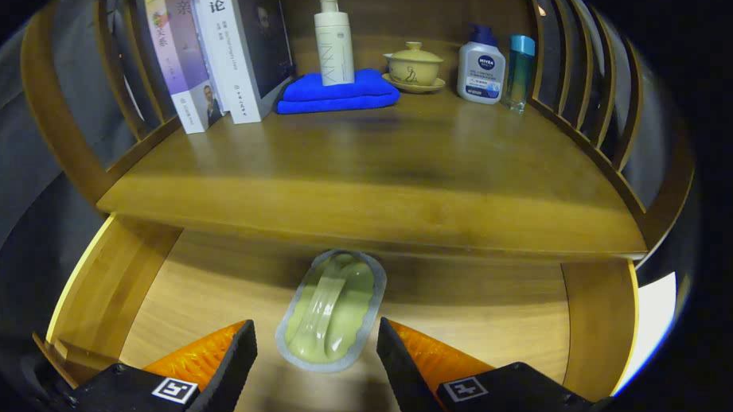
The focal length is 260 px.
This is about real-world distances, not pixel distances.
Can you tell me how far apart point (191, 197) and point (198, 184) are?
0.018 m

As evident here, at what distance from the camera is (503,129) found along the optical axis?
0.821 ft

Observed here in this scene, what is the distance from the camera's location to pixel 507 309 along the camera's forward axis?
0.214 meters

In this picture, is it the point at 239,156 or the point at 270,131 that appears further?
the point at 270,131

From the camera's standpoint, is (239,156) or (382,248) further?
(239,156)

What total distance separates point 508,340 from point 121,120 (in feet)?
1.562

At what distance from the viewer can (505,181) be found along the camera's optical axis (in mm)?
176

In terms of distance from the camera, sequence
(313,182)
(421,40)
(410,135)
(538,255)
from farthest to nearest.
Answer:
(421,40) → (410,135) → (313,182) → (538,255)

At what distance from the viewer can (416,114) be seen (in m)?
0.263

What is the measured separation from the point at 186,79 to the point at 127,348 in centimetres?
34.3

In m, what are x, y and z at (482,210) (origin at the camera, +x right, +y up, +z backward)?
(0.073, -0.002, -0.152)

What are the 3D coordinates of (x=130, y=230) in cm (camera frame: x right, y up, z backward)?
(-23.3, -2.3, -18.0)

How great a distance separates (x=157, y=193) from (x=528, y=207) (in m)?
0.279

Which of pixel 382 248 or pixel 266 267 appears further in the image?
pixel 266 267

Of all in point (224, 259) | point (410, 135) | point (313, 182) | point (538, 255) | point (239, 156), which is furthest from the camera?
point (224, 259)

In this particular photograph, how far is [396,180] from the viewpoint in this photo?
0.171 meters

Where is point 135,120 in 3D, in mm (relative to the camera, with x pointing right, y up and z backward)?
(-249, 120, -190)

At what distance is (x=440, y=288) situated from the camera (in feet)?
0.769

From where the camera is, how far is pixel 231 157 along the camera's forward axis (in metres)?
0.196

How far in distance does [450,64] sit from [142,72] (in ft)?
1.398

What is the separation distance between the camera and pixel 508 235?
0.136 metres

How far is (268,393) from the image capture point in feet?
0.489

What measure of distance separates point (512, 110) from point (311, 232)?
0.345 metres
